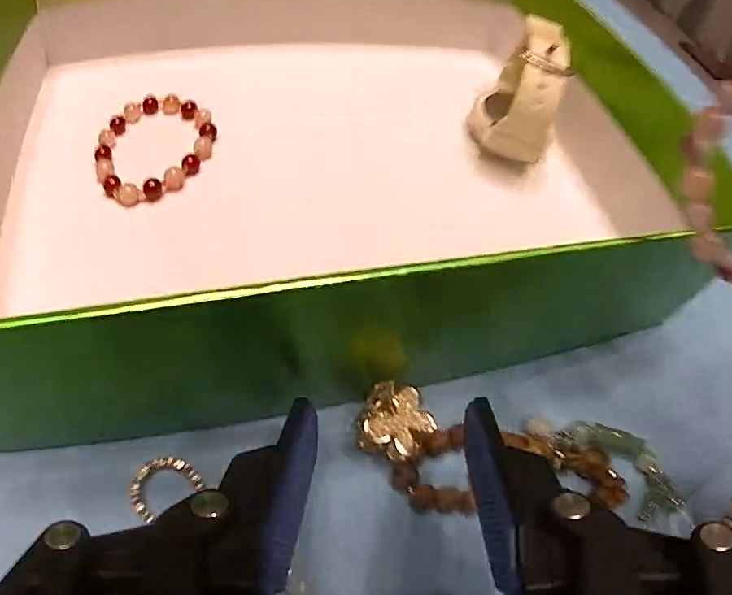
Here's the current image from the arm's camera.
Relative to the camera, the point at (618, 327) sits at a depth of 17 centimetres.
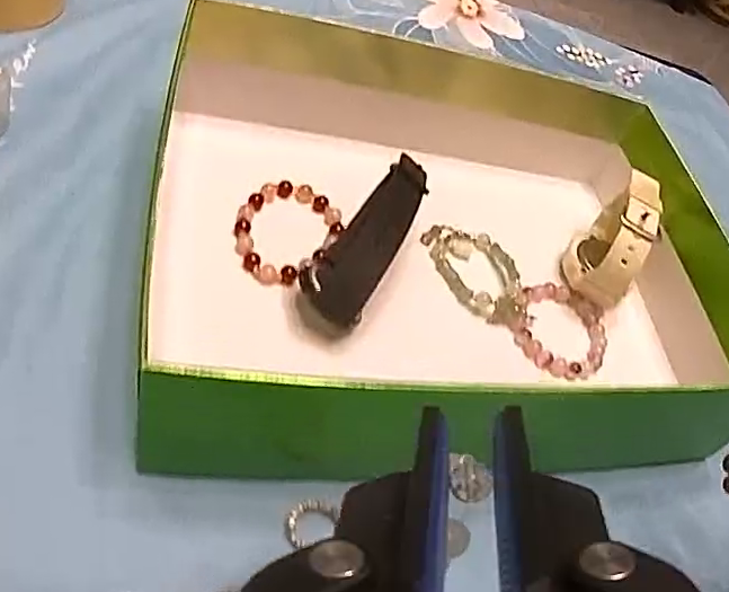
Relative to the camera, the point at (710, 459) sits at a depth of 32 centimetres.
